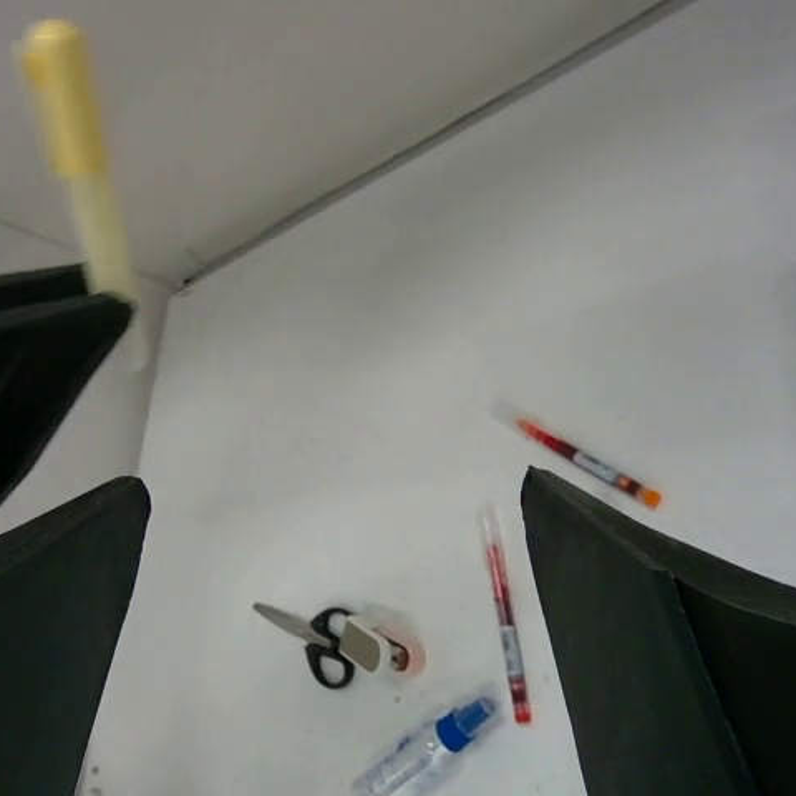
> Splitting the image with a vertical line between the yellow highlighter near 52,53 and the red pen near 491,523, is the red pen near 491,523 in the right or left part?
right
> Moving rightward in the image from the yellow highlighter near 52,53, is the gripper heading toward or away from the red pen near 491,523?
toward
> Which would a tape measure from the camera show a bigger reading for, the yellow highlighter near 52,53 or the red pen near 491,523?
the red pen
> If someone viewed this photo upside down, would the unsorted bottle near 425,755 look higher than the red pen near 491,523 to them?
yes
